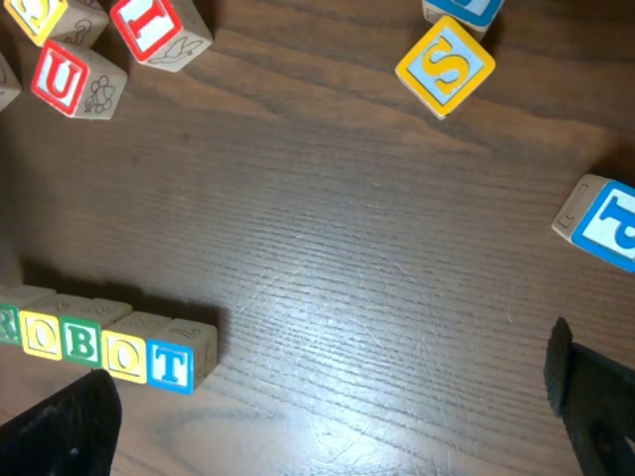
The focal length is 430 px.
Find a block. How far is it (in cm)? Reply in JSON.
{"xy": [614, 220], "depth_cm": 17.1}
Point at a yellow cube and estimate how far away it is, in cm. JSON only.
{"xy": [447, 65], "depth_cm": 17.3}
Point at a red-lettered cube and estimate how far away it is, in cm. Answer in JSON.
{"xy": [80, 81], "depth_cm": 21.5}
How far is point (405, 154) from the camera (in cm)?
21.4
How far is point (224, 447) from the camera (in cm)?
28.4
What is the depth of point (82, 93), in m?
0.218
